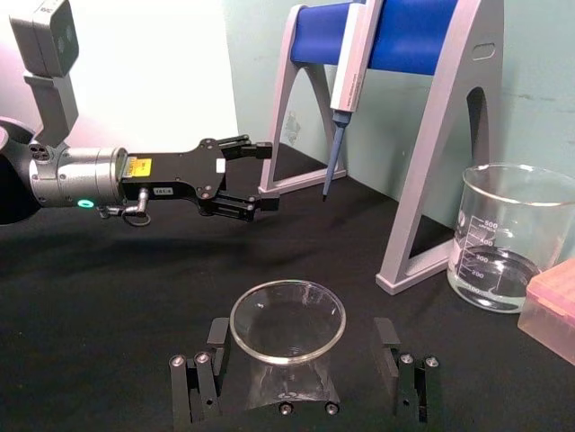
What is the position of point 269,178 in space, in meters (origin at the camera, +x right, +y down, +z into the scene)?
(-0.024, -0.060, 0.565)

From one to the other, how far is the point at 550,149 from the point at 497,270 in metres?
0.134

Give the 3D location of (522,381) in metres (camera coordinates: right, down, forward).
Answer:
(0.181, 0.126, 0.267)

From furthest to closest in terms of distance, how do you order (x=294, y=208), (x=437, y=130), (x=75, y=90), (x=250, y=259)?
(x=75, y=90)
(x=294, y=208)
(x=250, y=259)
(x=437, y=130)

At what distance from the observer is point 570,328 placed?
0.270m

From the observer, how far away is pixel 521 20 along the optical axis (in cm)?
33.0

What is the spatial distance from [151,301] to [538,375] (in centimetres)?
35.1

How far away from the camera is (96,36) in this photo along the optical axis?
0.854 metres

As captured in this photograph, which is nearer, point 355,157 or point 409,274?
point 409,274

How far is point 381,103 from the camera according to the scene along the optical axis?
525mm

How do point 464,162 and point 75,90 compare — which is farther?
point 75,90

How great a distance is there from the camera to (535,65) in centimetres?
33.0

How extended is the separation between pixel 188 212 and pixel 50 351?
26.9cm

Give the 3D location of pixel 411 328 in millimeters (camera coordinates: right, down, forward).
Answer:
(114, 102, 318)

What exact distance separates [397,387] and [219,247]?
349 millimetres

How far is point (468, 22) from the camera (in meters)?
0.269

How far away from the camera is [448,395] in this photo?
0.855 feet

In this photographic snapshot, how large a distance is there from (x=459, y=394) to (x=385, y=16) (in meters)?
0.342

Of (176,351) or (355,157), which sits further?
(355,157)

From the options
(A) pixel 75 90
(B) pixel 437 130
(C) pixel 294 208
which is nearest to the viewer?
(B) pixel 437 130

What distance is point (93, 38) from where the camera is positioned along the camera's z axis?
853mm

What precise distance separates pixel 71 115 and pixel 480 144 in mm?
374

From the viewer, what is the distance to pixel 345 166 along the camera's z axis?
0.642 meters
